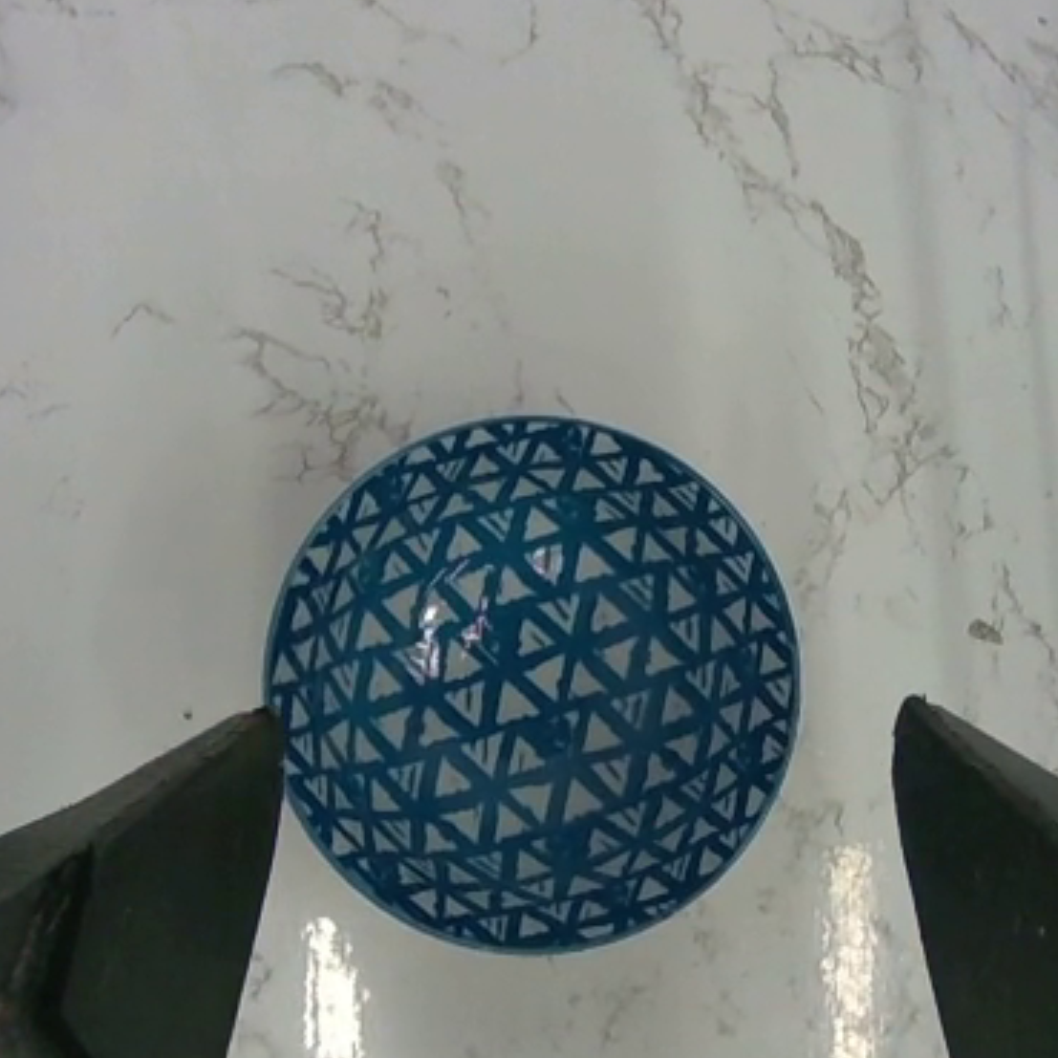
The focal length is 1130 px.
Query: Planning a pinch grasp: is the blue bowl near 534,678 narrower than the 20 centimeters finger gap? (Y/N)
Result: Y
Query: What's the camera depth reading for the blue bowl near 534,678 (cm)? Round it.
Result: Somewhere near 29 centimeters.
